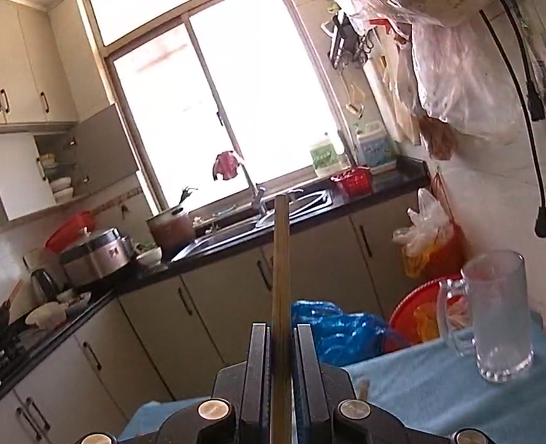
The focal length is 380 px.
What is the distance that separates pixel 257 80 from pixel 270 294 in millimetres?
1166

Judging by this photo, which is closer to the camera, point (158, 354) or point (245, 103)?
point (158, 354)

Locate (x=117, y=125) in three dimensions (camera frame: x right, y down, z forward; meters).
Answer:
(-0.899, -0.565, 2.007)

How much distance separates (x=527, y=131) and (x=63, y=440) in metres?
1.520

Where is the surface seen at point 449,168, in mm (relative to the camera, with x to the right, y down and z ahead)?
(534, -165, 1050)

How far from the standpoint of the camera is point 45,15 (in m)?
1.856

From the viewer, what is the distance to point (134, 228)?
6.908ft

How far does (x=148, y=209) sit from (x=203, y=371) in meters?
0.966

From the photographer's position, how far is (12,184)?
4.766 feet

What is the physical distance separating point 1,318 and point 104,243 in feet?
2.050

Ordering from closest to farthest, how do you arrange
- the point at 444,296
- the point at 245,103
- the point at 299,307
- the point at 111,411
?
the point at 444,296, the point at 299,307, the point at 111,411, the point at 245,103

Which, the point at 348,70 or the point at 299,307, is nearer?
the point at 299,307

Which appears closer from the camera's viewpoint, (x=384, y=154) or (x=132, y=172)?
(x=384, y=154)

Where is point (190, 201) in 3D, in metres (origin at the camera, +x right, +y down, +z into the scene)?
(-0.477, -0.120, 2.147)

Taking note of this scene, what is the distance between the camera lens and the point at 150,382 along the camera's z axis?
1610 millimetres

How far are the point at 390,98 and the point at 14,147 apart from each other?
1728 millimetres

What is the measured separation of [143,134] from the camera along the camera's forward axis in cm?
211.1

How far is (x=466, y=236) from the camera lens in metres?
1.084

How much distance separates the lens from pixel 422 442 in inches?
2.72

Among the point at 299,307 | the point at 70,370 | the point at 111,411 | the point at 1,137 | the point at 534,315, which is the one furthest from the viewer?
the point at 1,137

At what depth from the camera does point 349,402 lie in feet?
0.264

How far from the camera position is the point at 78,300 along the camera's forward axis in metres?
1.474

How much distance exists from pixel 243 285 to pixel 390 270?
59.6cm
